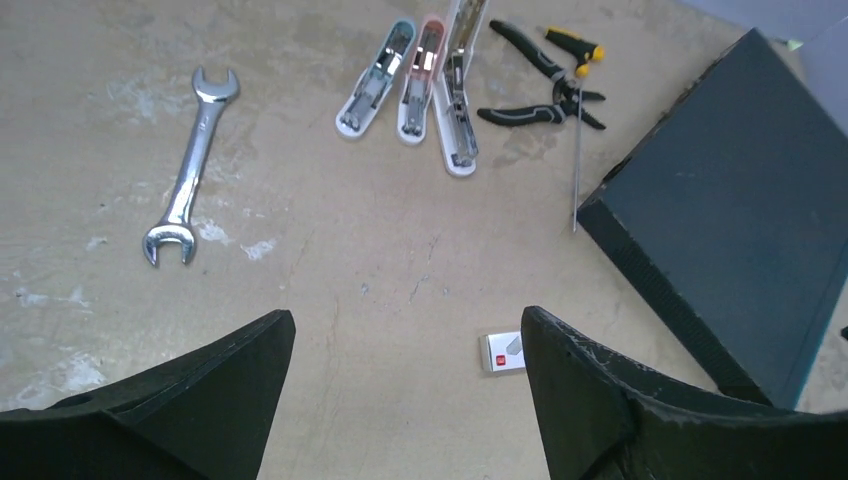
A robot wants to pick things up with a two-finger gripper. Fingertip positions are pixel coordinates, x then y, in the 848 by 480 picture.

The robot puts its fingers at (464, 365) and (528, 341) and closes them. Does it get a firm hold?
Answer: Yes

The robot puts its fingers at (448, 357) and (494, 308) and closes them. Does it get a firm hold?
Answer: No

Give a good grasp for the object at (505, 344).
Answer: [[472, 354], [520, 349]]

